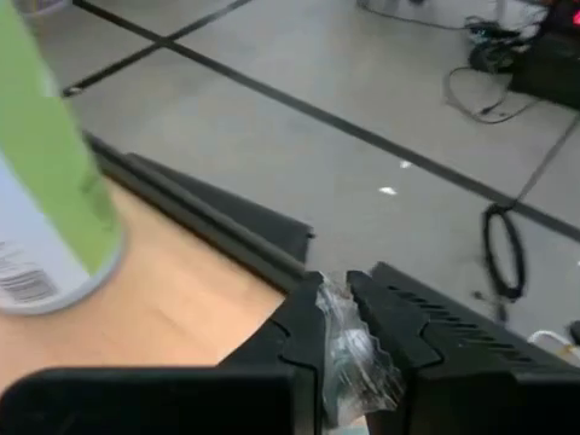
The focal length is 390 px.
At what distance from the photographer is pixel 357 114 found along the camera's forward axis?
5.647 feet

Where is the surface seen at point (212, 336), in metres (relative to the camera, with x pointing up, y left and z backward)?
(-0.079, 0.052, -0.260)

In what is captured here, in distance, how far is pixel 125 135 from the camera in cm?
158.8

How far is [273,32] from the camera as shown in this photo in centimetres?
211.9

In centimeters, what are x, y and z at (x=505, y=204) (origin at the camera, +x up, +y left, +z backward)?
(4.7, -80.7, -143.8)

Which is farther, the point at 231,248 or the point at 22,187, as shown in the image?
the point at 231,248

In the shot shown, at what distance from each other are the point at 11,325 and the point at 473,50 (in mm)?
2351

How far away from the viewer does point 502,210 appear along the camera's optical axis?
4.293 feet

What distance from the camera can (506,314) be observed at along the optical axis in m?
1.171

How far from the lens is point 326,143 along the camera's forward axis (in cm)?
160.1

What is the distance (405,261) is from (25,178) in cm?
120.5

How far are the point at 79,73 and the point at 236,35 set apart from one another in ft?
2.640

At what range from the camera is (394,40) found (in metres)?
2.106

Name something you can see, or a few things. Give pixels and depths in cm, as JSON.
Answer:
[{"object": "wrapped toothbrush", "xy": [347, 351], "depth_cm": 8.3}]

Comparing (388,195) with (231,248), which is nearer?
(231,248)

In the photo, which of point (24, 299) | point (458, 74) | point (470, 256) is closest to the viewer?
point (24, 299)

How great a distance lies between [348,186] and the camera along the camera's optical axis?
1463mm

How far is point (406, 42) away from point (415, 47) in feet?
0.202
